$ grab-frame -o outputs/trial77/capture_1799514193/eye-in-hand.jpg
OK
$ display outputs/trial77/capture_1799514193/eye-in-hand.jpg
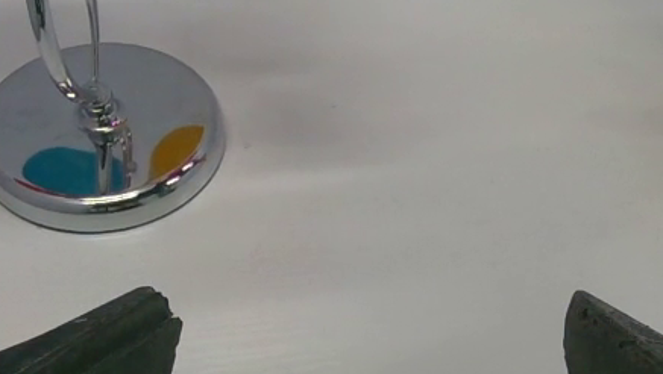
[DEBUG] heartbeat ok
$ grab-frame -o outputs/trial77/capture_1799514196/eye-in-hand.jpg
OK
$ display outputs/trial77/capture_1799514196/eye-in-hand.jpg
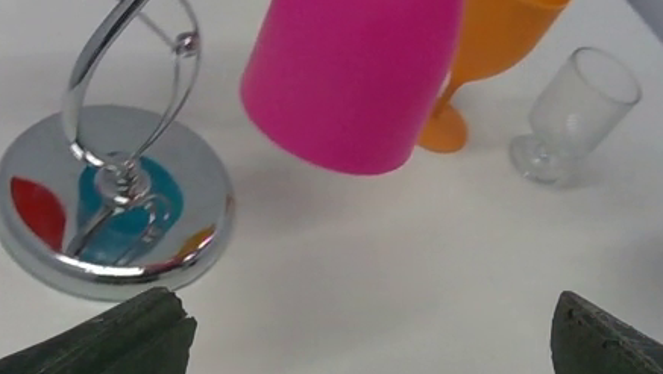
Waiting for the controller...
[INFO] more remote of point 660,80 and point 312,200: Point 660,80.
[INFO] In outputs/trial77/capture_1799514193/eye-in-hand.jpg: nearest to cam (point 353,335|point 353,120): Point 353,335.
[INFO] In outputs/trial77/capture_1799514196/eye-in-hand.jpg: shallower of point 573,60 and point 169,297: Point 169,297.
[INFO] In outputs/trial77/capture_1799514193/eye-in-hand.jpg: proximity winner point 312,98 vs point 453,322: Point 453,322.
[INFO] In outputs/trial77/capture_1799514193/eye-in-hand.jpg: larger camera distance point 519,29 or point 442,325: Point 519,29.
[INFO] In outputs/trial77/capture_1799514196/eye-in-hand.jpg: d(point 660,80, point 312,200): 533 millimetres.
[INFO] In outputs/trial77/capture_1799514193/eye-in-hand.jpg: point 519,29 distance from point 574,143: 129 millimetres.
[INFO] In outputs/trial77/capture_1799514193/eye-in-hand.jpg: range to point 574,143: 475 millimetres.
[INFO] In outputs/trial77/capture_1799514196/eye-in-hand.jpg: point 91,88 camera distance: 505 millimetres.
